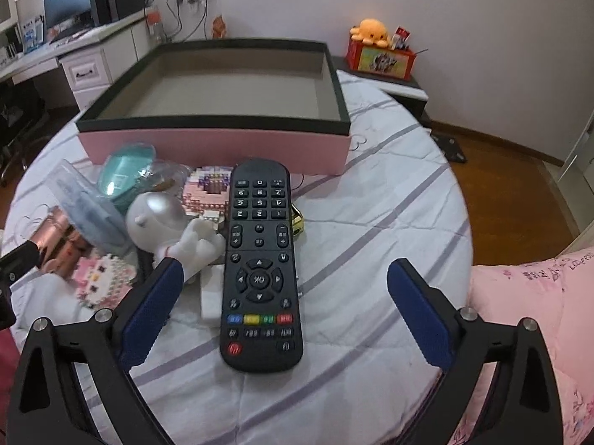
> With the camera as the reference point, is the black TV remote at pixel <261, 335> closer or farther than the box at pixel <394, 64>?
Closer.
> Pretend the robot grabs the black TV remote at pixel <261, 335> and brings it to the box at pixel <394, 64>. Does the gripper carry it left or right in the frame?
Right.
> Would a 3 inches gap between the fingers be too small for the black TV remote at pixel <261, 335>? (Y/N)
N.
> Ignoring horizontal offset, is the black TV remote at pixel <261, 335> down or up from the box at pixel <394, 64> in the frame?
Down.
